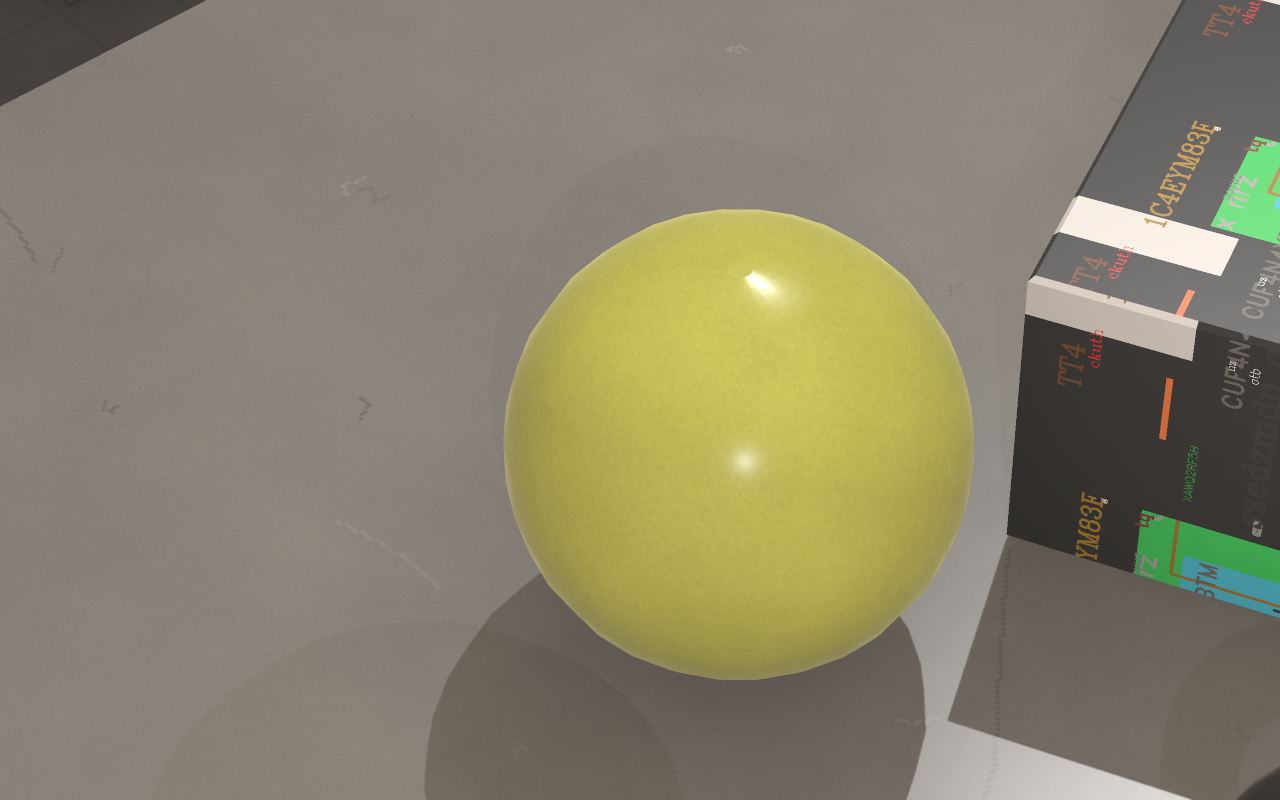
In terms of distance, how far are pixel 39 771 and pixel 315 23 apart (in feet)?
0.571

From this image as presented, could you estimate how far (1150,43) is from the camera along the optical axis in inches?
24.48

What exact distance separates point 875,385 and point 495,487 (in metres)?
0.089

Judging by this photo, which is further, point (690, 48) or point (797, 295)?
point (690, 48)

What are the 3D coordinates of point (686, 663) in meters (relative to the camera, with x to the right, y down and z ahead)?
(0.006, 0.037, 0.492)

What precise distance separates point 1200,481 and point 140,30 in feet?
4.622

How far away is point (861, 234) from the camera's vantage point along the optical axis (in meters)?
0.587

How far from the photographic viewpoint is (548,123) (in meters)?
0.608

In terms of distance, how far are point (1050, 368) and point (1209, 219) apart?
3.1 cm

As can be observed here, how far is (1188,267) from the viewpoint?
50.0cm

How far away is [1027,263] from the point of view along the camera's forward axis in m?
0.581

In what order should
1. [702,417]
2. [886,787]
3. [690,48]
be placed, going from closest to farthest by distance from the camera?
[702,417] → [886,787] → [690,48]

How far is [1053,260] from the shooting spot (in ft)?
1.647

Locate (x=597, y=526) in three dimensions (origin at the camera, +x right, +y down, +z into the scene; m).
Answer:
(-0.006, 0.017, 0.480)

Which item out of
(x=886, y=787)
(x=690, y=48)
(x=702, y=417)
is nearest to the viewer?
(x=702, y=417)

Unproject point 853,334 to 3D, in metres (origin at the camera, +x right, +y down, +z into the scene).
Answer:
(0.029, -0.009, 0.478)

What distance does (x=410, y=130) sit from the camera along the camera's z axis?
608mm

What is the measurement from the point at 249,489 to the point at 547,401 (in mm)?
79

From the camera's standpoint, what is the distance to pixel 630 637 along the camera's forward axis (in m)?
0.491

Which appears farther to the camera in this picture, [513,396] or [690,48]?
[690,48]

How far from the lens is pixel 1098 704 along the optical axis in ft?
1.681
